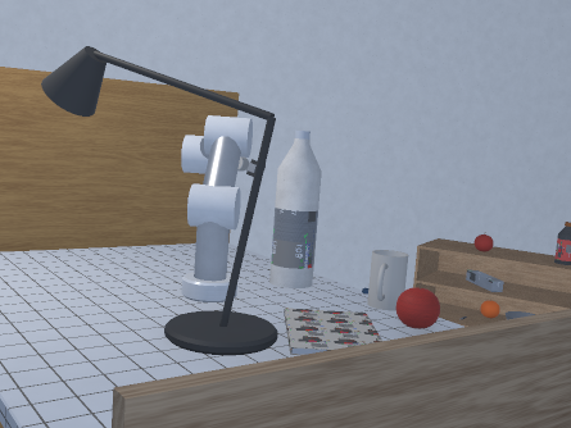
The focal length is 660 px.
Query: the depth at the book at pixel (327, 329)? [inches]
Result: 40.1
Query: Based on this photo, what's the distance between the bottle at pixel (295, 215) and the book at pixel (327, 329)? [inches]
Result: 13.1
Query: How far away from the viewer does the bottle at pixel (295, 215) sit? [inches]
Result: 51.1
